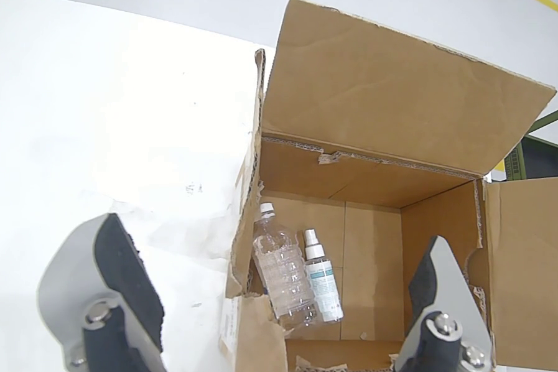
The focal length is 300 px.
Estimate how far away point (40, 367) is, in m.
0.345
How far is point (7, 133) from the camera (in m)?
0.381
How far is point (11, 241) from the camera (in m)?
0.362
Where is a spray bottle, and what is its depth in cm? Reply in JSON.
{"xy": [318, 282], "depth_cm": 42.8}
